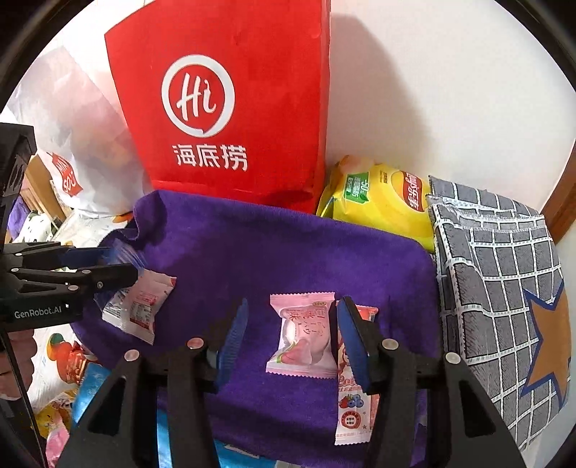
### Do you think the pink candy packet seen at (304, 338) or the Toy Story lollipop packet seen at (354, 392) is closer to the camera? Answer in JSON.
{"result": "Toy Story lollipop packet"}

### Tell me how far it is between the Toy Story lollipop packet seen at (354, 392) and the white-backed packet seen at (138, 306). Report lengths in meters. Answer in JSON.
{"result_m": 0.191}

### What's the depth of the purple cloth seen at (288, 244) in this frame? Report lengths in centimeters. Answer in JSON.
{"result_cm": 23.0}

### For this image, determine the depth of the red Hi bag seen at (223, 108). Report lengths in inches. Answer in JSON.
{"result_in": 6.1}

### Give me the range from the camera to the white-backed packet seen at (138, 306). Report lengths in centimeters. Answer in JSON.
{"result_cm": 16.3}

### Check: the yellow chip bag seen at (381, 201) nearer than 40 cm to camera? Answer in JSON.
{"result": true}

